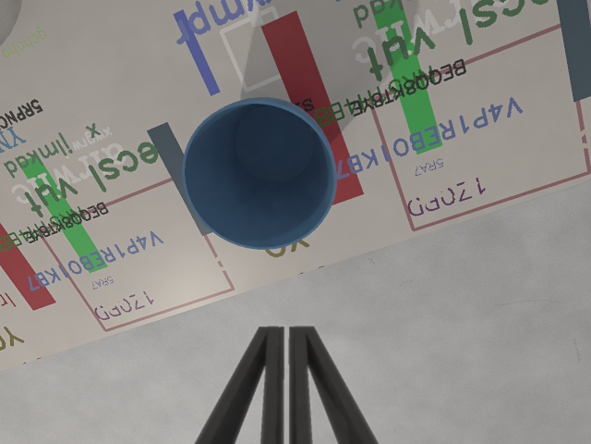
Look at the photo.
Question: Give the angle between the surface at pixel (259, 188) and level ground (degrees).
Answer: approximately 76 degrees

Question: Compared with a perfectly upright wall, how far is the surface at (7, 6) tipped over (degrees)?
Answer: approximately 1 degree

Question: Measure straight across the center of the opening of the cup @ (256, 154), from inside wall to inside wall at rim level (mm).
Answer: approximately 55 millimetres

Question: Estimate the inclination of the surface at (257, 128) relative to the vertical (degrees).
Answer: approximately 90 degrees

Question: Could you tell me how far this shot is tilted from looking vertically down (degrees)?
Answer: approximately 24 degrees

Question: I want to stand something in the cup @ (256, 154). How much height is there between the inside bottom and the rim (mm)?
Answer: approximately 54 millimetres

